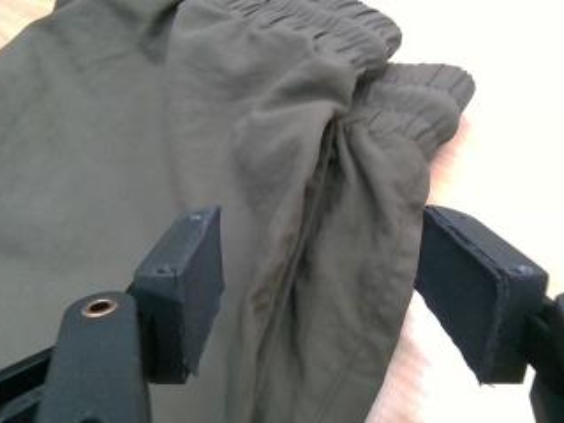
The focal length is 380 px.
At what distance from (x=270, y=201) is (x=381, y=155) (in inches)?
1.79

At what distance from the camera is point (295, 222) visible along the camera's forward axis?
0.106 m

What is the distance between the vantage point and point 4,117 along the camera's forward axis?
0.174 m

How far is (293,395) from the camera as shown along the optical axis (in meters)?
0.094

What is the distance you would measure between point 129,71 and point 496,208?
0.564ft

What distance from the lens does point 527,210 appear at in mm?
145

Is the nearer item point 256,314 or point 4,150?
point 256,314

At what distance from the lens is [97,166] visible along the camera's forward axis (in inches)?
6.33

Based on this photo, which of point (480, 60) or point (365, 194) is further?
point (480, 60)

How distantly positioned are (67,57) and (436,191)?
7.13 inches

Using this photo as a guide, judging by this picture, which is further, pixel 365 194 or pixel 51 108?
pixel 51 108

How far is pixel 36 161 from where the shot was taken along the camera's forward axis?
6.46 inches

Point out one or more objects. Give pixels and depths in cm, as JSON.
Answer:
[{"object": "waistband", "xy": [376, 53], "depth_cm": 14.7}]

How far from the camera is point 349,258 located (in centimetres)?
11.3

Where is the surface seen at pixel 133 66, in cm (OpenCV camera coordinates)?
(-7.0, -6.9, 18.2)

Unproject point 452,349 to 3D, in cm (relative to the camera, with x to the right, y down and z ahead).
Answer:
(5.6, 4.5, 12.4)

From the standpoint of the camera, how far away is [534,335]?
6.2 centimetres

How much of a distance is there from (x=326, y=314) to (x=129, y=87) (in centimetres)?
14.0
